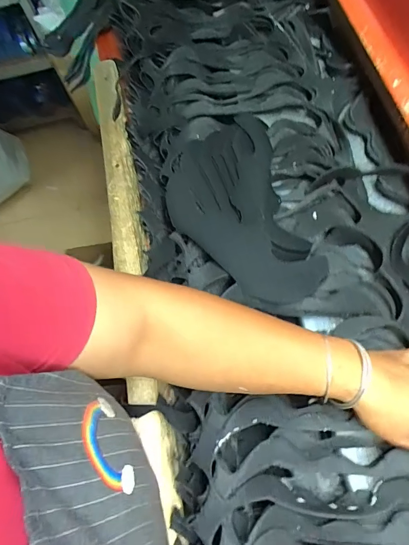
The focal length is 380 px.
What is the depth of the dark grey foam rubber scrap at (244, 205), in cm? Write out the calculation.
Opposite edges: (212, 132), (292, 303)
True span: about 24.3 cm
Span in pixels = sqrt((292 - 212)^2 + (303 - 132)^2) = 189 px
Depth = focal length * true span / span in pixels = 380 * 24.3 / 189 = 48.9 cm
